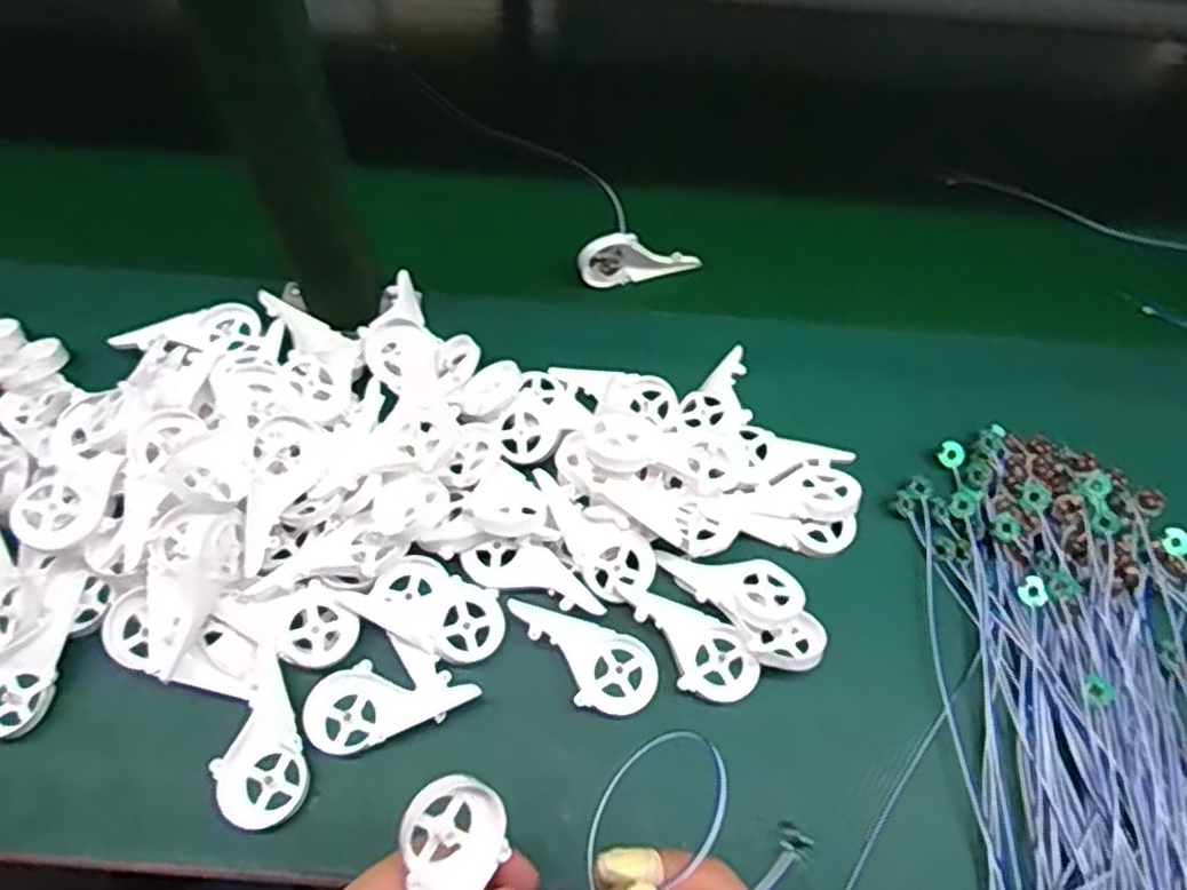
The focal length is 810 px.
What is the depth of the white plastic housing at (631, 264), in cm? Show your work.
Endpoints: (581, 280), (699, 258)
Physical size ≈ 9.2 cm
Size in pixels = √((699 - 581)² + (280 - 258)²) = 120 px
Depth = focal length × physical size / size in pixels = 810 × 9.2 / 120 = 62.1 cm
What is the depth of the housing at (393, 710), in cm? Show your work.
Endpoints: (316, 748), (476, 685)
Physical size ≈ 9.7 cm
Size in pixels = √((476 - 316)² + (748 - 685)²) = 172 px
Depth = focal length × physical size / size in pixels = 810 × 9.7 / 172 = 45.7 cm
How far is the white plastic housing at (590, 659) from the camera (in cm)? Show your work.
Endpoints: (511, 613), (654, 656)
Physical size ≈ 8.7 cm
Size in pixels = √((654 - 511)² + (656 - 613)²) = 149 px
Depth = focal length × physical size / size in pixels = 810 × 8.7 / 149 = 47.3 cm
